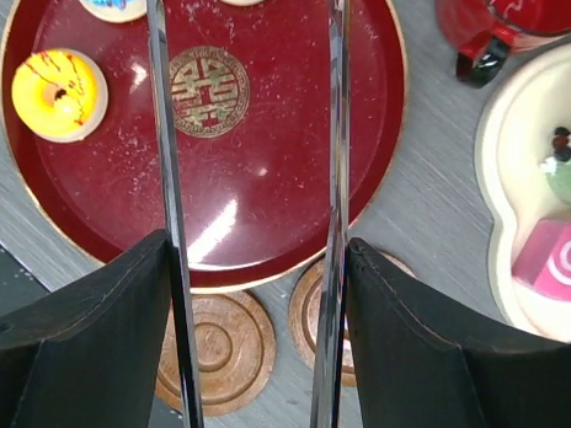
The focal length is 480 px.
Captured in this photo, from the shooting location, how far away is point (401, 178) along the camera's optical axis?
1.243ft

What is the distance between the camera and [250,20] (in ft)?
1.183

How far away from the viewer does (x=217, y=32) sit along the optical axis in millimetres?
361

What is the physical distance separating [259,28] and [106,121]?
0.138m

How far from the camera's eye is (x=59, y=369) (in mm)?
68

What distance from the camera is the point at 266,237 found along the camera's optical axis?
378 mm

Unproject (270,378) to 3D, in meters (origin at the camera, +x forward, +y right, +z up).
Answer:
(0.393, -0.013, -0.131)

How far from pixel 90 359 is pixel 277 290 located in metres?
0.310

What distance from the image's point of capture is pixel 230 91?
0.366m

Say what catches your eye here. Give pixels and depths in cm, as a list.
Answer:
- pink roll cake [565,260]: 34.8 cm
- yellow donut [57,94]: 34.1 cm

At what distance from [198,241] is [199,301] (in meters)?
0.047

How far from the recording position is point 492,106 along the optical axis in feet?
1.187

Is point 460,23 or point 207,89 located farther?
point 207,89

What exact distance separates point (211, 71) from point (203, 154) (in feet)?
0.209

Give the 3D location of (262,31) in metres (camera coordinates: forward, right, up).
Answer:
(0.362, -0.018, 0.140)

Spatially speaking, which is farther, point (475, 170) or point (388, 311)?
point (475, 170)

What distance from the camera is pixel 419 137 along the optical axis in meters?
0.376

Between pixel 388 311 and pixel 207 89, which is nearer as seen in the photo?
pixel 388 311
